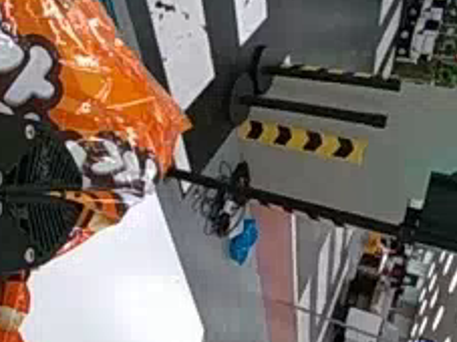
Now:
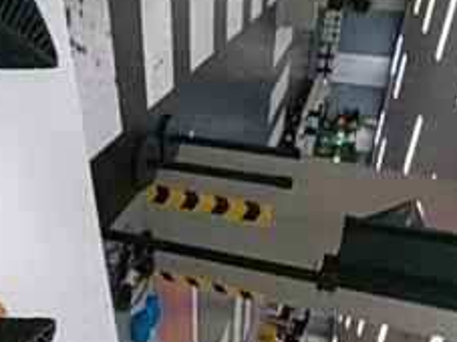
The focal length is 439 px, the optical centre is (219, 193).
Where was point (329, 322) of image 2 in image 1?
hidden
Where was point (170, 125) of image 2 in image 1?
[263, 57]
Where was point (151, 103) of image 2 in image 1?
[244, 39]
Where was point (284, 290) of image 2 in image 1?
hidden
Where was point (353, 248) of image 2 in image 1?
[436, 205]
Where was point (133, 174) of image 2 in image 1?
[226, 115]
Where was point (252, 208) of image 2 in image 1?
[344, 144]
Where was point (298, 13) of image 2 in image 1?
out of view
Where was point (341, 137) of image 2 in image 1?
out of view
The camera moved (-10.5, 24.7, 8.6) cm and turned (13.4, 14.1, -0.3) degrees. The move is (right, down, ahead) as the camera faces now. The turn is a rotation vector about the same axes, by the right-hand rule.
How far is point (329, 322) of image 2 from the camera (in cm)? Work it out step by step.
In image 1: hidden, so can't triangulate
Estimated depth ≈ 1406.7 cm
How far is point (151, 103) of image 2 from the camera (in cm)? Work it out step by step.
In image 1: (244, 39)
Lens distortion: small
With the camera's turn undone = (244, 39) rotated by (-13.4, -14.1, 0.3) degrees = (136, 146)
Disparity in y = 146 - 103 = 43 px
Pixels from centre = 146 - 193 = -47 px
Depth = (focal length · move down - pixels from centre · move ahead) / disparity = (439 · 24.7 - (-47) · 8.6) / 43 = (10843.3 - (-404.2)) / 43 = 11247.5 / 43 = 261.6 cm
